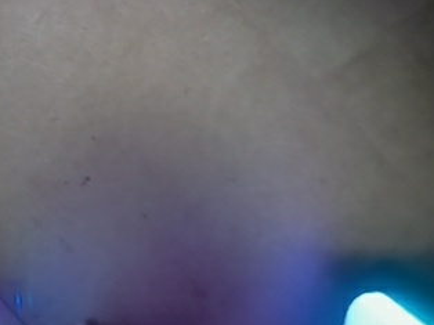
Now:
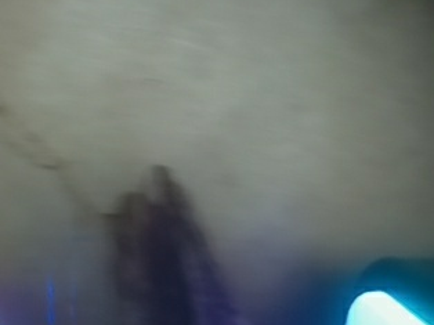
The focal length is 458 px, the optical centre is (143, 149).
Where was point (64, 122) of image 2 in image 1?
out of view
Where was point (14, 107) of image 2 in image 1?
out of view
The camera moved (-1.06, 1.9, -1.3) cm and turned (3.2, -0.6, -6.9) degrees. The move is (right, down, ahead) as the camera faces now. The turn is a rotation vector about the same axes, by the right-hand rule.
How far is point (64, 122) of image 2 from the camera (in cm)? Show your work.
Match in image 1: out of view, so can't triangulate
Estimated depth ≈ 8.1 cm
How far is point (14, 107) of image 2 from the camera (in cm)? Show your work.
Match in image 1: out of view, so can't triangulate
Estimated depth ≈ 8.1 cm
